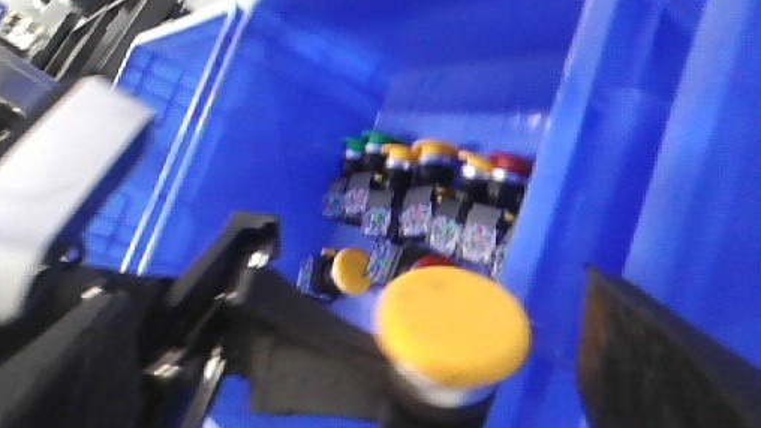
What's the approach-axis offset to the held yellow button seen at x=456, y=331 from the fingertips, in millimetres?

Approximately 31 mm

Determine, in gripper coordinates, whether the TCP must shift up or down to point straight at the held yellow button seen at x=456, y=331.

Down

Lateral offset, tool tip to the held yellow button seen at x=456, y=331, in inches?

0.9 in to the right

